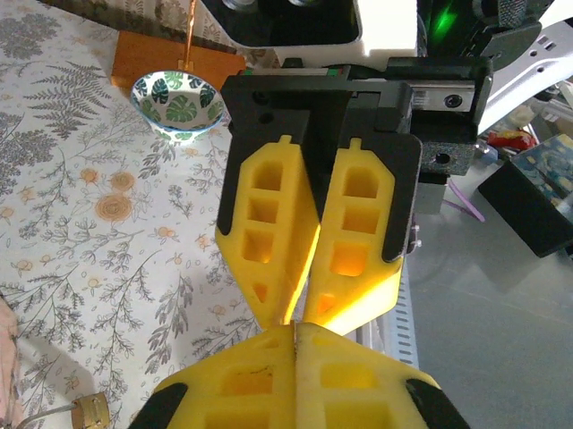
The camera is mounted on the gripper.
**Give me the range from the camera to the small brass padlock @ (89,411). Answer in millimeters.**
roughly 288 mm

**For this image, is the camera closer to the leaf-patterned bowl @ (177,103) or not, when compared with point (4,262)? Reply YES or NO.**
NO

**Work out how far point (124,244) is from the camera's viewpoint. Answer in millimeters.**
roughly 398 mm

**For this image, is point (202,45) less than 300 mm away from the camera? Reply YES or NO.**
NO

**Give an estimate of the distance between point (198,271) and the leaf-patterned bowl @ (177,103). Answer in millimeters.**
roughly 267 mm

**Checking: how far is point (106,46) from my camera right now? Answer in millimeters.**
roughly 565 mm

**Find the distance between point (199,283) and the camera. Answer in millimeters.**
roughly 403 mm

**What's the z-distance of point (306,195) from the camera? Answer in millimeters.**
roughly 128 mm

